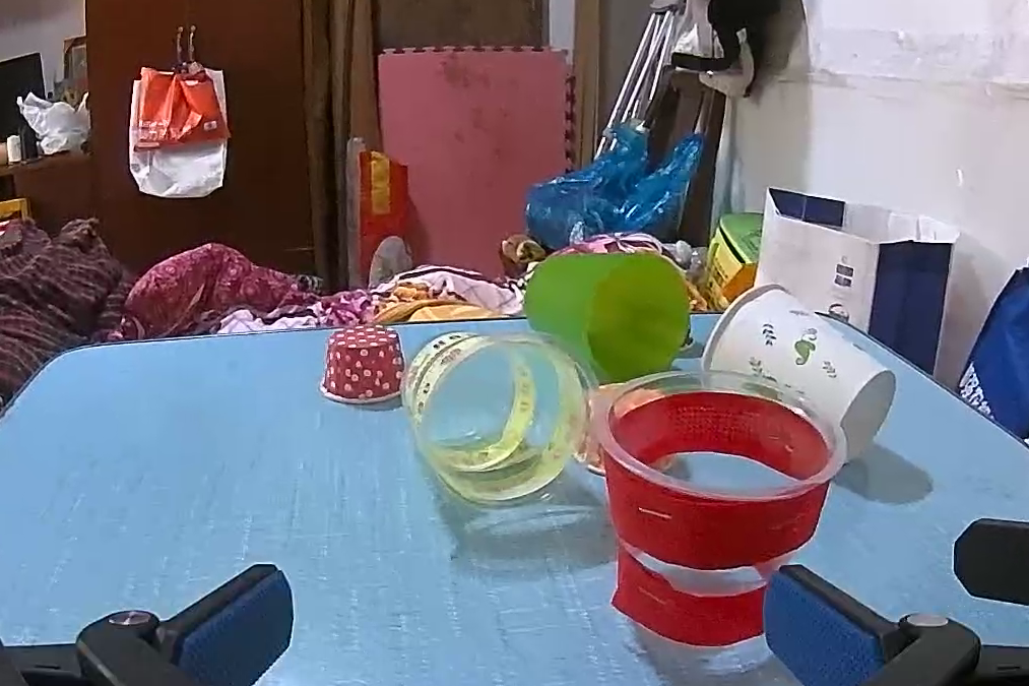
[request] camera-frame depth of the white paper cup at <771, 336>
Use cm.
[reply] Approx. 33.7 cm
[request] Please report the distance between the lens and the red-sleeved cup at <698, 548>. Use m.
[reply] Approx. 0.197 m
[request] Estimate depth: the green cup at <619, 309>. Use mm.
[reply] Approx. 394 mm
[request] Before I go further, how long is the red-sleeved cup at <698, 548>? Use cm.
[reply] Approx. 8.6 cm
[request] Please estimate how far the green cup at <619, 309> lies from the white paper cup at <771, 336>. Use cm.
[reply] Approx. 8.8 cm
